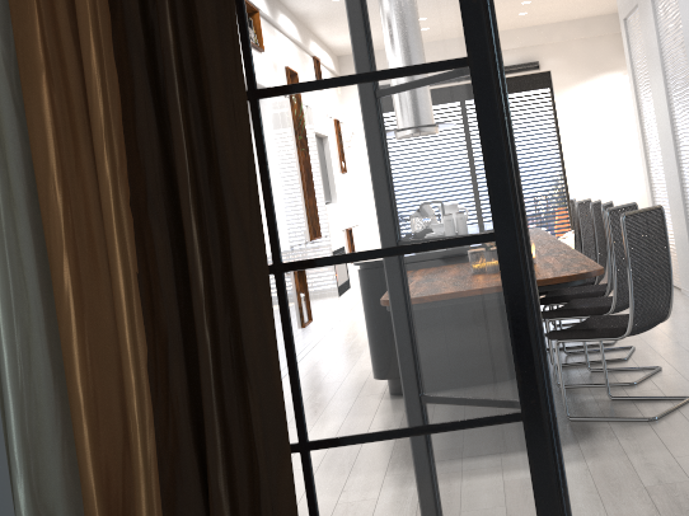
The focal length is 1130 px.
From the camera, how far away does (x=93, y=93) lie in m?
3.00

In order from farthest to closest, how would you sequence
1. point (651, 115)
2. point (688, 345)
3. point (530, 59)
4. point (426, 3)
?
point (530, 59) → point (651, 115) → point (688, 345) → point (426, 3)

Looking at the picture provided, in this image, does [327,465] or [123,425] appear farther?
[327,465]

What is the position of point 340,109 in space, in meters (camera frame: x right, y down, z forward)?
(-0.01, -0.43, 3.28)

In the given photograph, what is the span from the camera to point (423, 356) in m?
3.30

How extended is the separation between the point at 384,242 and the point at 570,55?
1281 cm

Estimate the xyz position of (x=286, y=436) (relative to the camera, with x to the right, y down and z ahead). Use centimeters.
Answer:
(-14, 45, 290)

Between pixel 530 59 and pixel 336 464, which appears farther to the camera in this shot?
pixel 530 59

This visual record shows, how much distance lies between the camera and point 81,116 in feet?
10.0

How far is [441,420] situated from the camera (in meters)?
3.30

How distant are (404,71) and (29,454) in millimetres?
1471

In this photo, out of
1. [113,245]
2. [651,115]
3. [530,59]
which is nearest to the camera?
[113,245]

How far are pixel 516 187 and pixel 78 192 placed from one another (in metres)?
1.22

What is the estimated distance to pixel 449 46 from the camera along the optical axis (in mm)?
3229

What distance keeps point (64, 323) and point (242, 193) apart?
59 centimetres

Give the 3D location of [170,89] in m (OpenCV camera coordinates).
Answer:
(-0.45, -0.44, 2.95)

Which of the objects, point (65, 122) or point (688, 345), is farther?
point (688, 345)

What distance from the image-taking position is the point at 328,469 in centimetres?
335

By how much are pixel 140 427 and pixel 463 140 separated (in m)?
1.19

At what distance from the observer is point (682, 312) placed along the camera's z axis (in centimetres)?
902

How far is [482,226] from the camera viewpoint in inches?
128

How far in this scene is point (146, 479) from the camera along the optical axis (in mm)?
3035

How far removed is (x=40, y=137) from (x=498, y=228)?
4.24 feet
